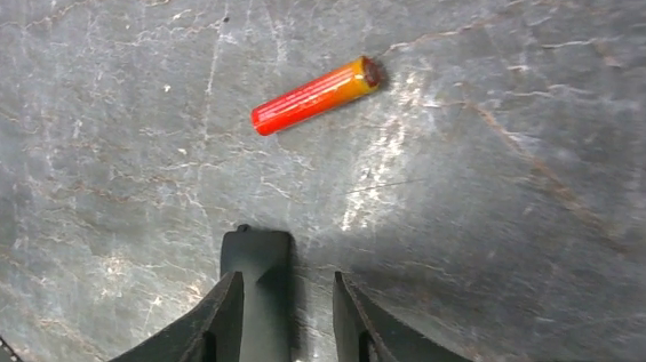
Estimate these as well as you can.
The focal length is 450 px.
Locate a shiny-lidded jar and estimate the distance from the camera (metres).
shiny-lidded jar not found
Could you work out how far sideways the hand has to go to line up with the red-orange small cylinder at (312, 96)?
right 0.01 metres
